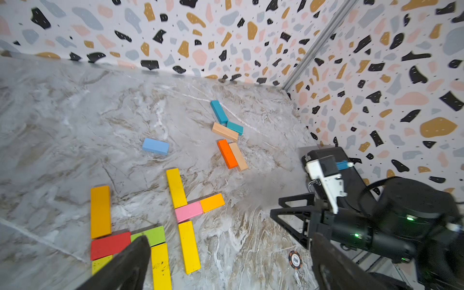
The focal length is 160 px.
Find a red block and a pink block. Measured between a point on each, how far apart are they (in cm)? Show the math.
Red block: at (107, 246), depth ≈ 29.2 cm
Pink block: at (192, 209), depth ≈ 37.6 cm
Gap in the image plane ≈ 13.8 cm
Depth gap = 37.6 − 29.2 = 8.4 cm
Total distance = √(gap in the image plane² + depth gap²) = √(13.8² + 8.4²) = 16.2 cm
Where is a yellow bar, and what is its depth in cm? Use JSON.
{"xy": [186, 227], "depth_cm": 35.5}
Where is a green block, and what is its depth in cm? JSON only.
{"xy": [155, 234], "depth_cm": 32.8}
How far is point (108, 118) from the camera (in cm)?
41.5
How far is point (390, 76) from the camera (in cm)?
55.1
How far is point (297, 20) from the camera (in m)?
0.61
